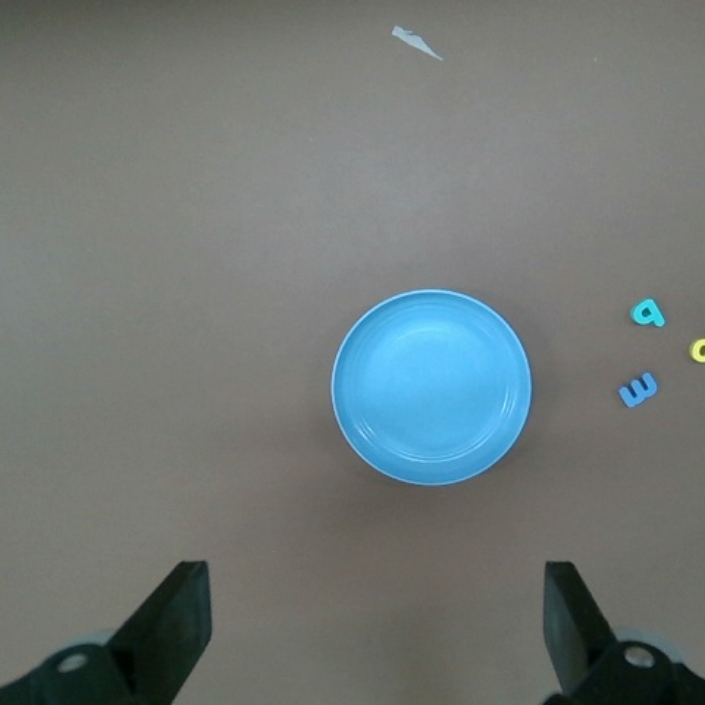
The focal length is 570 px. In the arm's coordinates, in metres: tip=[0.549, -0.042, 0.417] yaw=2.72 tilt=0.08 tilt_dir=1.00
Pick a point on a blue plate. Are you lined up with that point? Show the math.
Blue plate: pixel (429, 385)
Spot straight below the gripper: (409, 350)
Error right in the picture ≈ 0.020 m
Error up in the picture ≈ -0.036 m
Picture right, in the arm's axes = (cos(yaw), sin(yaw)) = (cos(2.72), sin(2.72)) = (-0.912, 0.409)
Picture up, in the arm's axes = (-sin(yaw), cos(yaw)) = (-0.409, -0.912)
Move = error right * picture right + error up * picture up = 0.020 * (-0.912, 0.409) + (-0.036) * (-0.409, -0.912) = (-0.004, 0.041) m
New position = tip + move = (0.549, -0.042) + (-0.004, 0.041) = (0.545, -0.001) m
Distance to move = sqrt((-0.004)^2 + 0.041^2) = 0.041 m
Lined up (within 0.02 m)? 0.041 >= 0.02, so no
